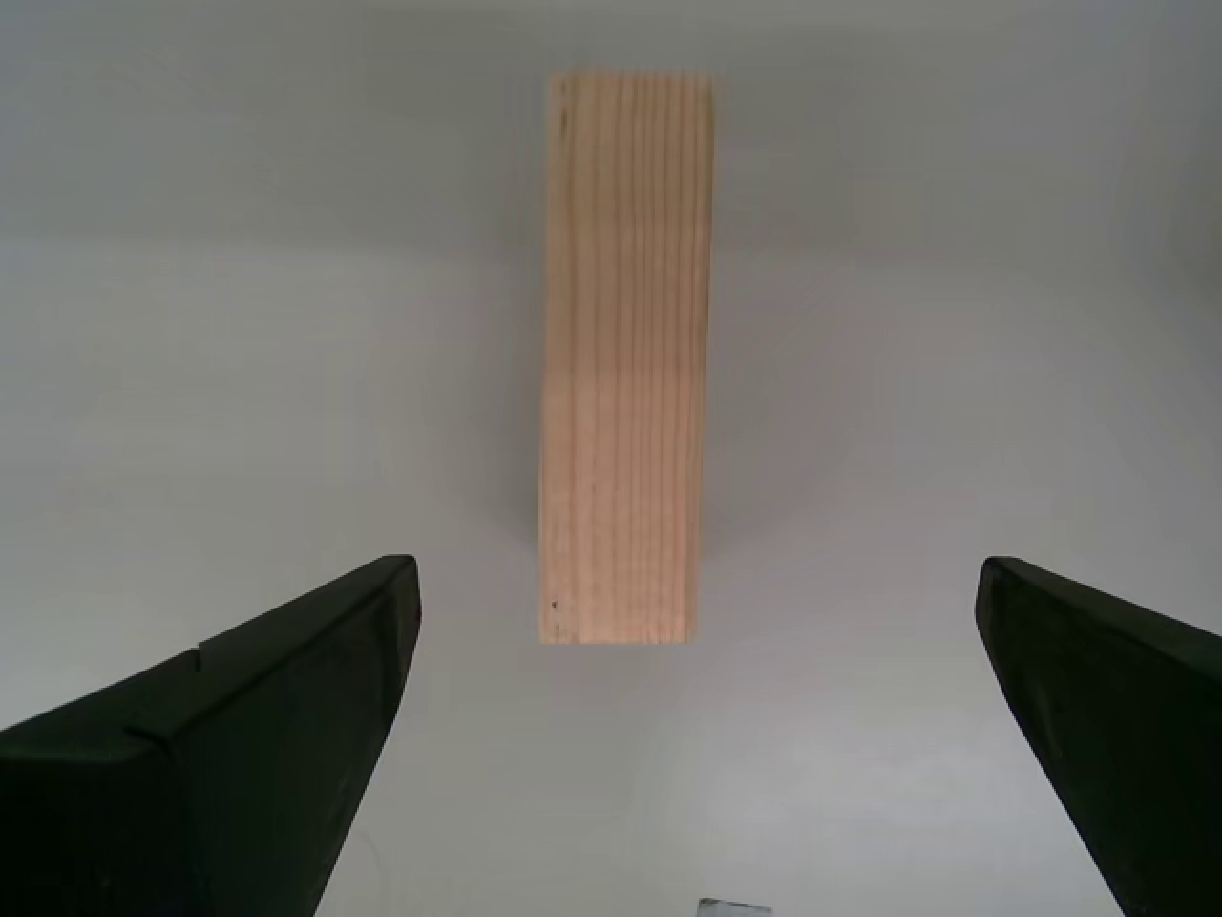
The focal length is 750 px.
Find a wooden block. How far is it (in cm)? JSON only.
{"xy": [631, 134], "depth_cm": 15.3}
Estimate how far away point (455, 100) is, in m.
0.220
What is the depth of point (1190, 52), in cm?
21.1
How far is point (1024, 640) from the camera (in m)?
0.095
